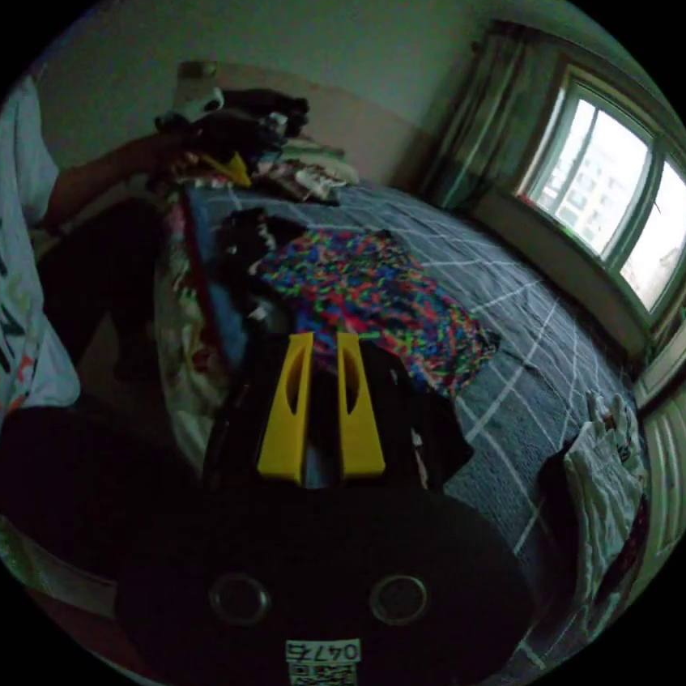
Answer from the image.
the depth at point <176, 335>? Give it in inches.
13

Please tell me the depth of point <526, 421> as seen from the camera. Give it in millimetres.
420

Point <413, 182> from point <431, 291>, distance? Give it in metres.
2.22

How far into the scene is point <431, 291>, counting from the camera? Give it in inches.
24

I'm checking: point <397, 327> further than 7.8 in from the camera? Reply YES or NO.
YES.

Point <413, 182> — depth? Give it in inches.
81

